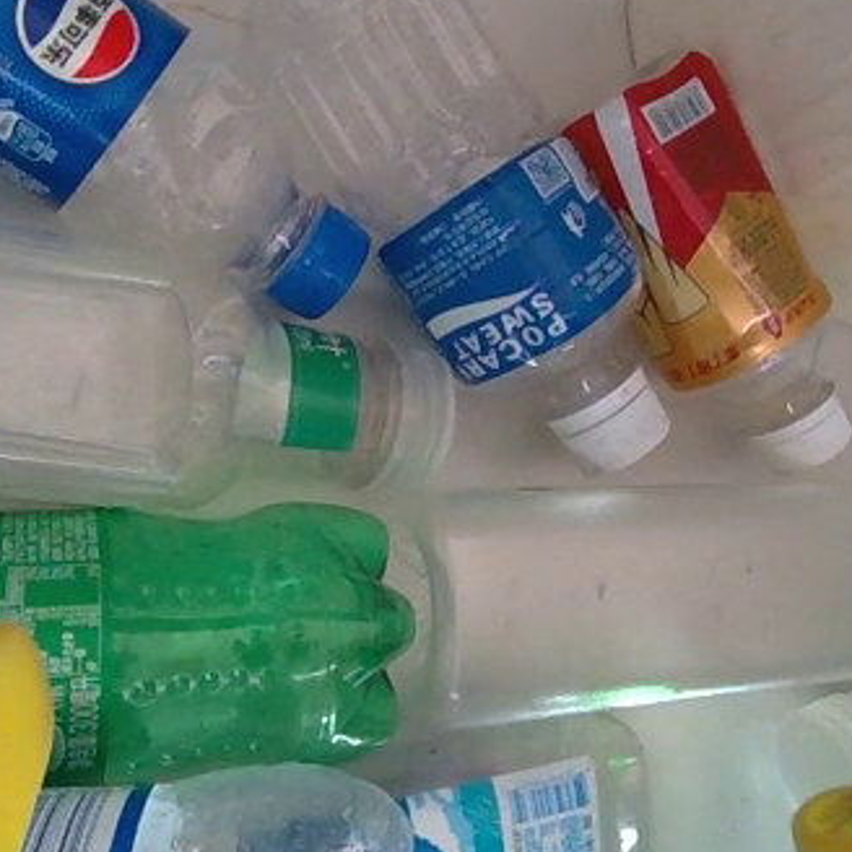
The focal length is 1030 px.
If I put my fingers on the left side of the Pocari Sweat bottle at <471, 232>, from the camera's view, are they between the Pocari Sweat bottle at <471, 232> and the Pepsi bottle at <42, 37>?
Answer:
yes
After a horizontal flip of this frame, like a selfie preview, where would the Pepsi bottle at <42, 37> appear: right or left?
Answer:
right
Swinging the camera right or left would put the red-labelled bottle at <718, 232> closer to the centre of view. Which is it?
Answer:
right
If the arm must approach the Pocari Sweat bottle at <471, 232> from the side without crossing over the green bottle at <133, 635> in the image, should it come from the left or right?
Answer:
right
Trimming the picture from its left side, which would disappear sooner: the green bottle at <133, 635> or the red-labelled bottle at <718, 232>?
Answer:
the green bottle
